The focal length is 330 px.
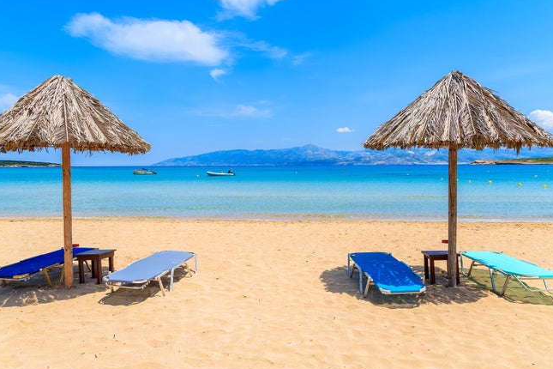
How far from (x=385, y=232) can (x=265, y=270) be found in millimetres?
5596

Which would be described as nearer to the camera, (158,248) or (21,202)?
(158,248)

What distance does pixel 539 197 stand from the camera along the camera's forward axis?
2402 centimetres

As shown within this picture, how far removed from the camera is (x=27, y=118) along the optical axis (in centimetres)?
494

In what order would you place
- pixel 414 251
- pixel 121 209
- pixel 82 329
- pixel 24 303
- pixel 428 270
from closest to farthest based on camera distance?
pixel 82 329 < pixel 24 303 < pixel 428 270 < pixel 414 251 < pixel 121 209

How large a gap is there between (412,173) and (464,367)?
82.6 m

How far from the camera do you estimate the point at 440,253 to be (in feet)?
19.5

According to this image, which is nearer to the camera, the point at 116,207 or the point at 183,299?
the point at 183,299

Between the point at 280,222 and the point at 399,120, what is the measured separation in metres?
7.99

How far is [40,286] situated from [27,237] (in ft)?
18.6

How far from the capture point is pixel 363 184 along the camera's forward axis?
4213 cm

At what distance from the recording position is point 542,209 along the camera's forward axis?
1801cm

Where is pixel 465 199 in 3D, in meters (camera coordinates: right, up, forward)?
(12.78, -1.03, 23.35)

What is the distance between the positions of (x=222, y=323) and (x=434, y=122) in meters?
4.26

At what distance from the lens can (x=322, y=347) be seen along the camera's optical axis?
3856 mm

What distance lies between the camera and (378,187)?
36922 millimetres

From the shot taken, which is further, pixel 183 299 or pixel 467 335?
pixel 183 299

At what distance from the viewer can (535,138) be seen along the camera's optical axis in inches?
206

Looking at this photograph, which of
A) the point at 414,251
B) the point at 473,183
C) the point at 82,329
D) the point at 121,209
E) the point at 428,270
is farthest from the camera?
the point at 473,183

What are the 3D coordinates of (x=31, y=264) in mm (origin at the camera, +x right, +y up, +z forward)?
(-4113, -1347, 5442)

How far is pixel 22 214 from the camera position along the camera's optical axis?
1694 cm

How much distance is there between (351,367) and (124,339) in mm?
2618

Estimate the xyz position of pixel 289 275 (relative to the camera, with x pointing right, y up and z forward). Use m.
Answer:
(0.24, -1.75, 6.44)
